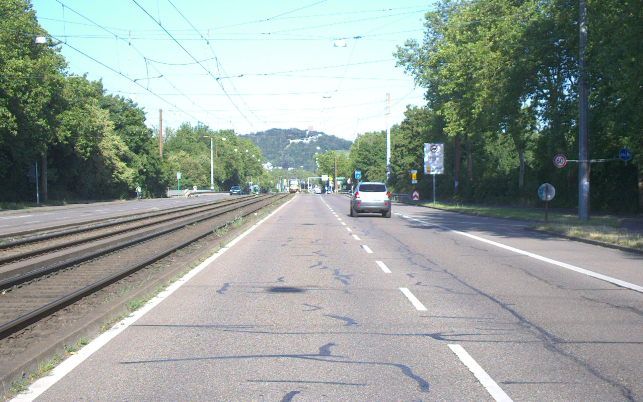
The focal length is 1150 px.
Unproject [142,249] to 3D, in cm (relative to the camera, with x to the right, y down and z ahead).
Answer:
(-443, 129, 2870)

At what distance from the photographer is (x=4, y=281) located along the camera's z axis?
19.1 meters

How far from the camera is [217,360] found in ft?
32.1

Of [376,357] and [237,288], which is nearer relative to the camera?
[376,357]

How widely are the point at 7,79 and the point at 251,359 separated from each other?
2779 inches

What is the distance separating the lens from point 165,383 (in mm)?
8801

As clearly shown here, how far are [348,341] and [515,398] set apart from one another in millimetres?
3096

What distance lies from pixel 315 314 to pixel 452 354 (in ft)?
10.7

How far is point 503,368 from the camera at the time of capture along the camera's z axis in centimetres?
961

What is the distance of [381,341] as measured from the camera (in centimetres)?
1121

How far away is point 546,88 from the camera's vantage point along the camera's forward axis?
67855 millimetres

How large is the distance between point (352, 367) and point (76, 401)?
253cm

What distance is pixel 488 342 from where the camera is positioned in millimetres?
11204

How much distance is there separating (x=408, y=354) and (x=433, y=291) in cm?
600

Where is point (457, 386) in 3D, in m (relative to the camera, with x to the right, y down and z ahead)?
(1.06, 1.43, 8.76)

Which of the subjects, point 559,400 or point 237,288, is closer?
point 559,400

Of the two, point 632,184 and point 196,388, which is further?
point 632,184

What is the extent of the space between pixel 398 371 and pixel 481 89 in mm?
68667

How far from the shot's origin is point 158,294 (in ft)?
49.4

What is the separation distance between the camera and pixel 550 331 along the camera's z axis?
12.2 metres

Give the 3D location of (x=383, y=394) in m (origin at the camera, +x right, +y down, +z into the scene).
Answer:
(0.47, 1.43, 8.33)

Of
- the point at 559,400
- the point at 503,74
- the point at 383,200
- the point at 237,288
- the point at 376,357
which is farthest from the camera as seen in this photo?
the point at 503,74

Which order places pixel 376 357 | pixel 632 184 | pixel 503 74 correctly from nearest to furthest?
pixel 376 357, pixel 632 184, pixel 503 74
